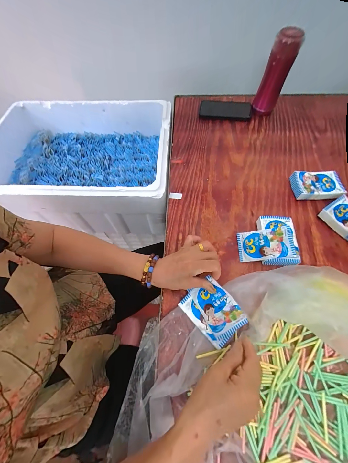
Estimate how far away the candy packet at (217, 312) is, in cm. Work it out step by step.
Endpoints: (187, 289), (231, 339)
Real size ≈ 12.4 cm
Apparent size = √((231 − 187)² + (339 − 289)²) = 67 px
Focal length ≈ 180 px
Distance from the camera = focal length × real size ÷ apparent size = 180 × 12.4 ÷ 67 = 33.3 cm
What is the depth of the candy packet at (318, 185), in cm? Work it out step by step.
Endpoints: (290, 186), (343, 185)
Real size ≈ 13.2 cm
Apparent size = √((343 − 290)² + (186 − 185)²) = 53 px
Distance from the camera = focal length × real size ÷ apparent size = 180 × 13.2 ÷ 53 = 44.8 cm
